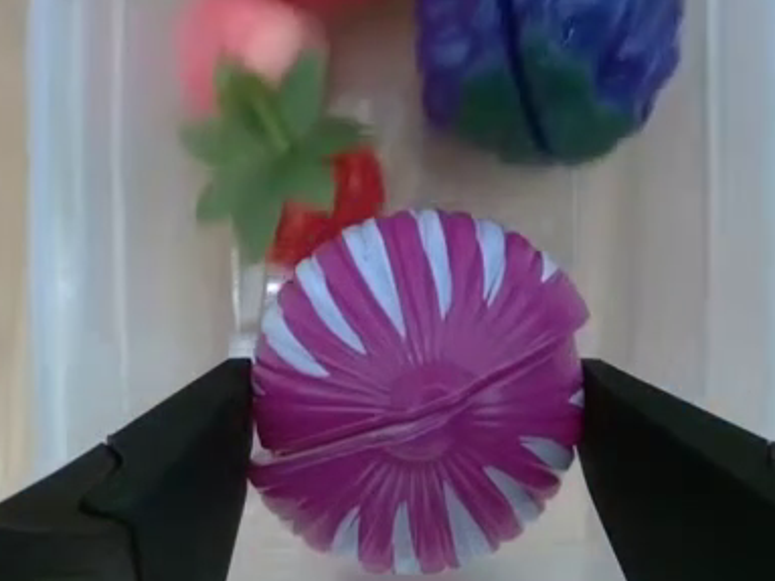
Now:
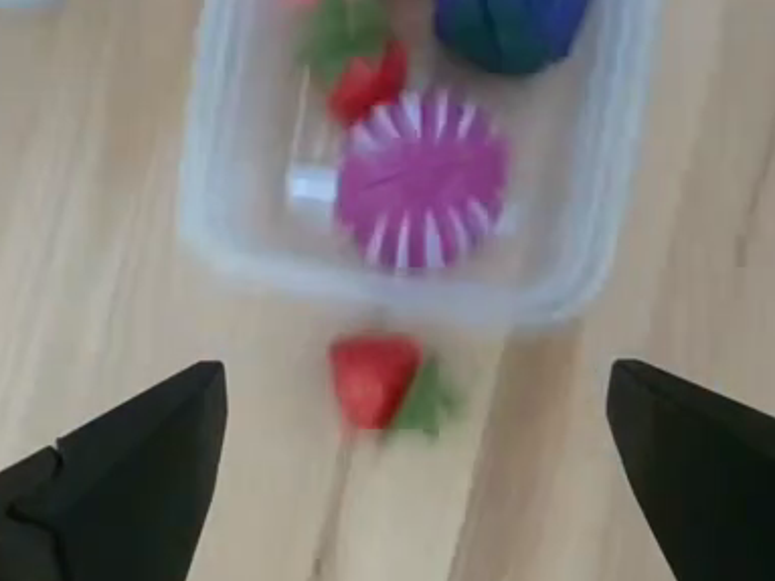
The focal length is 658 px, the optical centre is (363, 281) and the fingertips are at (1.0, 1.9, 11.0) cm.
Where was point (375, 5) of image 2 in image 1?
[316, 91]
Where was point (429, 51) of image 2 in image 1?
[412, 128]
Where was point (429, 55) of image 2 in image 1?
[413, 133]
